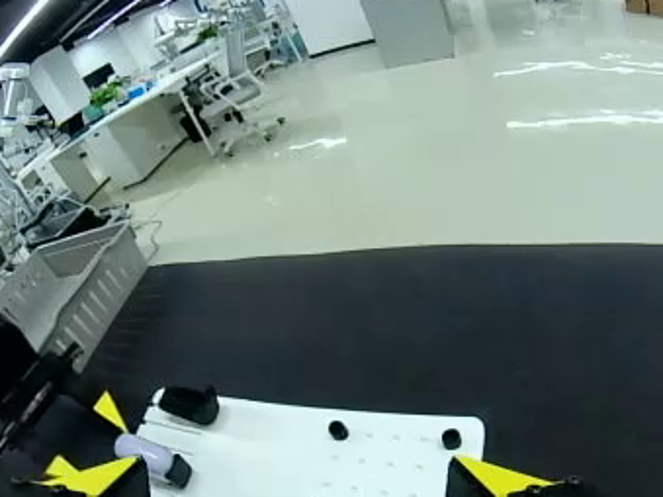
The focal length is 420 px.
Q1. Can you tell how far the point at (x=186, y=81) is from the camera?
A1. I'd estimate 3.37 meters.

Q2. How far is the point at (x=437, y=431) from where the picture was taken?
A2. 0.25 meters from the camera.

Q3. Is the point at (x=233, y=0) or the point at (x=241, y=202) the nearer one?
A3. The point at (x=241, y=202) is in front.

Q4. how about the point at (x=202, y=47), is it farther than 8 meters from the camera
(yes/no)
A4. No

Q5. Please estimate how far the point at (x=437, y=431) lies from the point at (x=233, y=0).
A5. It's about 6.16 meters.

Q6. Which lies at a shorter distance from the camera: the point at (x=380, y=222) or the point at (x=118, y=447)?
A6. The point at (x=118, y=447), I think.

